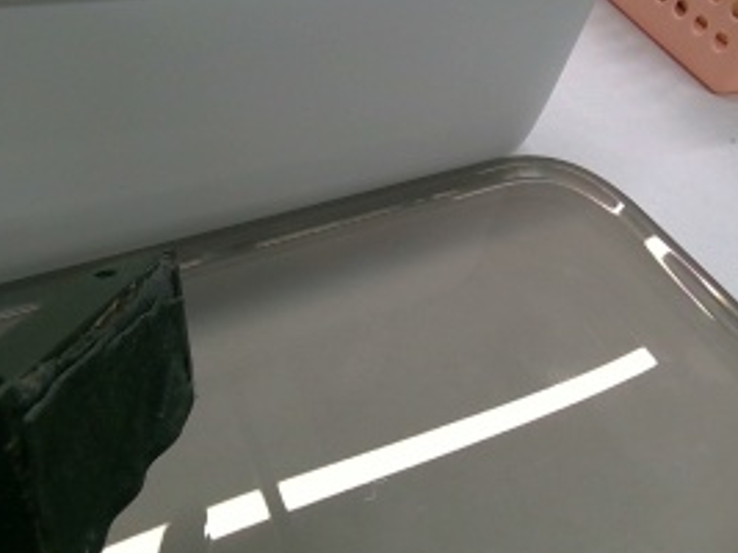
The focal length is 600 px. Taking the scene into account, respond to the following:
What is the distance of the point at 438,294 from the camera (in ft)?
0.56

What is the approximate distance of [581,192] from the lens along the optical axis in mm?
208

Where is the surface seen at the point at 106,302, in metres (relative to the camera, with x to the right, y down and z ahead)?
(-0.031, 0.003, 0.075)

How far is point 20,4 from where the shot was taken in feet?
0.33

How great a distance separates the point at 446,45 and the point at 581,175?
87mm

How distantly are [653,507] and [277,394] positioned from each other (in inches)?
3.67

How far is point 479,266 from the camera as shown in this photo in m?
0.18

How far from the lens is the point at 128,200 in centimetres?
14.6

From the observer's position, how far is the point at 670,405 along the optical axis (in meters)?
0.16

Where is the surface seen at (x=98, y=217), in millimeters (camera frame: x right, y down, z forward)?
(-63, -14, 146)

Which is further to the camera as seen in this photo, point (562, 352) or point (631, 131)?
point (631, 131)

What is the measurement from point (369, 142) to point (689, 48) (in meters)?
0.21

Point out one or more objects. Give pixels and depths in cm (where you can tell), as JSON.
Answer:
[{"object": "white compartment box", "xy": [175, 111], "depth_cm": 13.2}, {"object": "clear grey lid", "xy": [454, 294]}]

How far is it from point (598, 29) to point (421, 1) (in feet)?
0.68

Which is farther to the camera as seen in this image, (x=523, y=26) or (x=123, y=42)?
(x=523, y=26)

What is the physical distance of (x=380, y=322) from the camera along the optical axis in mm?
161

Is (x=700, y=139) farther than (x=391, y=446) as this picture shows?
Yes

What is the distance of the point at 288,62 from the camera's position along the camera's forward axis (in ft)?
0.45
